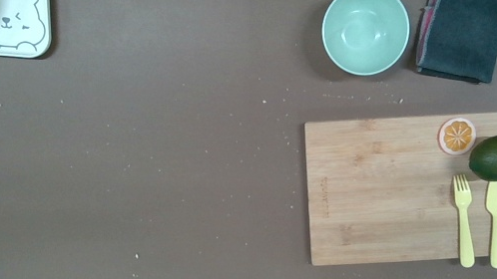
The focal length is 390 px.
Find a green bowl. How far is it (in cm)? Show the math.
Position in the image: (365, 24)
Endpoints: (322, 30), (408, 30)
Span in pixels = 408 − 322 = 86 px
True span ≈ 11.7 cm
Depth = focal length × true span / span in pixels = 390 × 11.7 / 86 = 53.1 cm
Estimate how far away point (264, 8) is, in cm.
57.1
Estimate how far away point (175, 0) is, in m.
0.571
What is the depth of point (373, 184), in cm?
60.5
